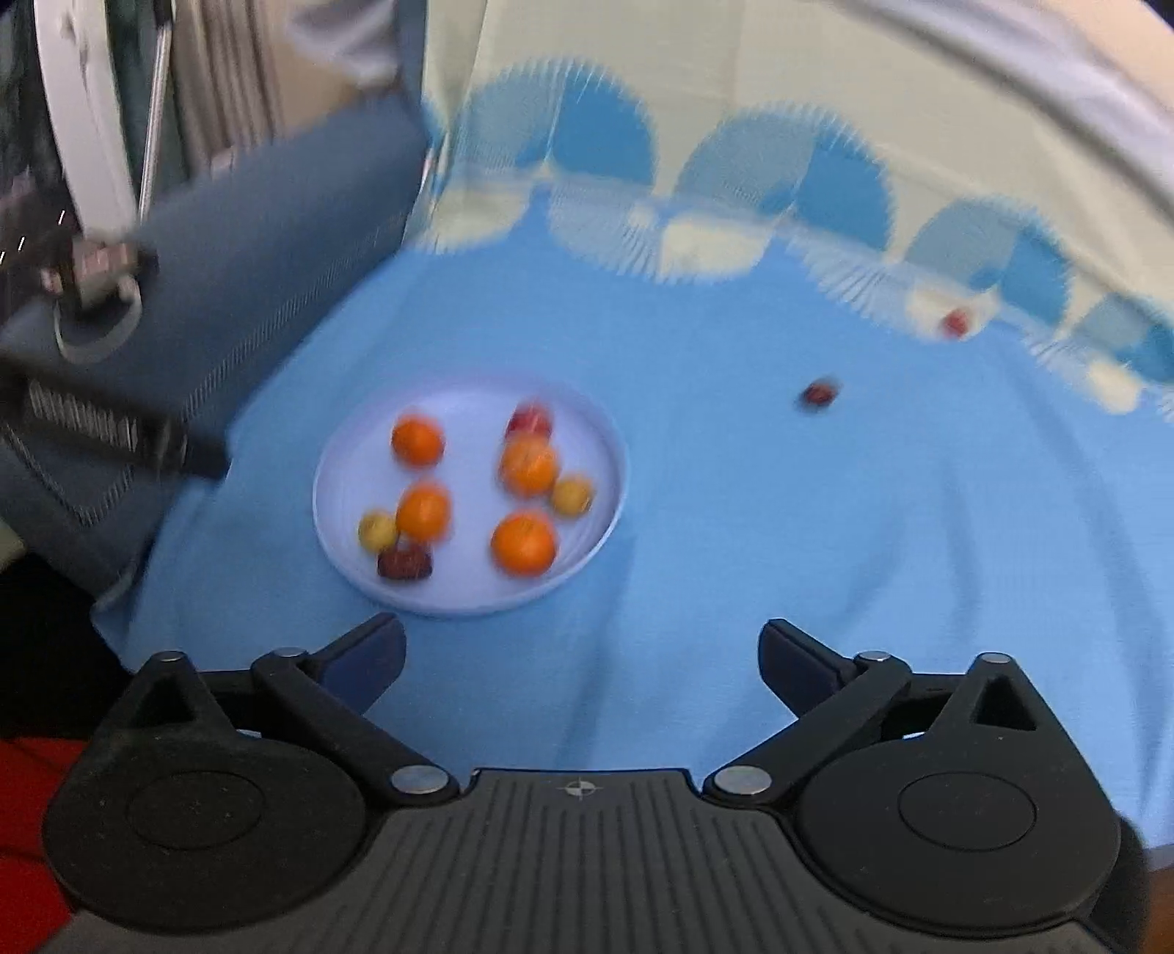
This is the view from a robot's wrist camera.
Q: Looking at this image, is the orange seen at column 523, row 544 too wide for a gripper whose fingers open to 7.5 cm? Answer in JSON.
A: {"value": false}
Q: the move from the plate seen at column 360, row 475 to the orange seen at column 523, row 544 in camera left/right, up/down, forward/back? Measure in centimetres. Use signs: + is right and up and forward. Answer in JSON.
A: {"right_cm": 11.6, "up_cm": -4.0, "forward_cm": -4.9}
